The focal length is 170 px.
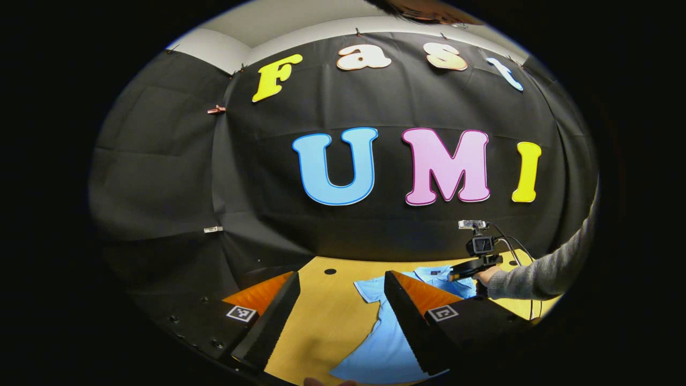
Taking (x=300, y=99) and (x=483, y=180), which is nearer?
(x=483, y=180)

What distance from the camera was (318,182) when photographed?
0.686 m

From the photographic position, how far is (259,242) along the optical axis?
76.1cm

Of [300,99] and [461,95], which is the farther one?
[300,99]

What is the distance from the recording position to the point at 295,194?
0.737 metres

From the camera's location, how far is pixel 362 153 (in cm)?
61.7

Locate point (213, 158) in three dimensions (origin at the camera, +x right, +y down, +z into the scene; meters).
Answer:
(-0.646, -0.216, 0.656)

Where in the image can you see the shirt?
[386, 332]

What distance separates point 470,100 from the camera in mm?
435

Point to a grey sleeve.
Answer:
(546, 273)

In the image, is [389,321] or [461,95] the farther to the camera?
[461,95]

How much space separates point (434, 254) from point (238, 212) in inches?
37.64

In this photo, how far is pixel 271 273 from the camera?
778 millimetres

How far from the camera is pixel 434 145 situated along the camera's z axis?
54.3 centimetres

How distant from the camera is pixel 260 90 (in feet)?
2.167

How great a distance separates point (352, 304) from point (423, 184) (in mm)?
544

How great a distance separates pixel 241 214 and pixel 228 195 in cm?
13.1

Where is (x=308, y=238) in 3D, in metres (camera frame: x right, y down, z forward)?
(-0.164, 0.233, 0.799)

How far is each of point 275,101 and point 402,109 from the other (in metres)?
0.579
